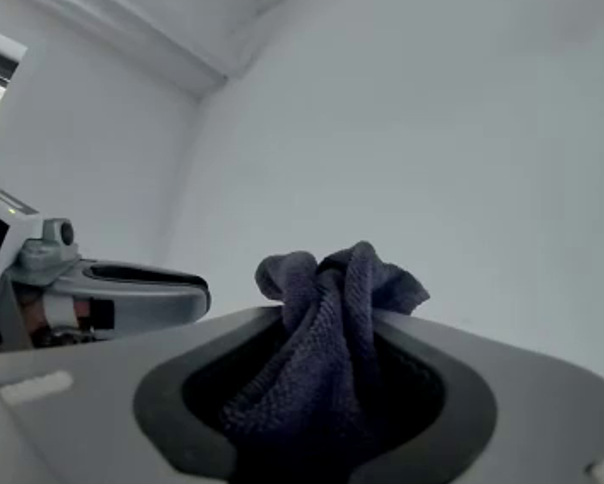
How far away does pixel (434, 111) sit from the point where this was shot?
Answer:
approximately 54.5 cm
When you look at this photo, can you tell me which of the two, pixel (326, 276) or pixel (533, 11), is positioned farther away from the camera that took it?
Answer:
pixel (533, 11)
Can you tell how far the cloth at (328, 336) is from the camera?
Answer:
approximately 8.9 cm
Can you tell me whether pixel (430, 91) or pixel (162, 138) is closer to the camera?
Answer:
pixel (430, 91)
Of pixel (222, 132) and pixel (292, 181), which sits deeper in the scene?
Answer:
pixel (222, 132)
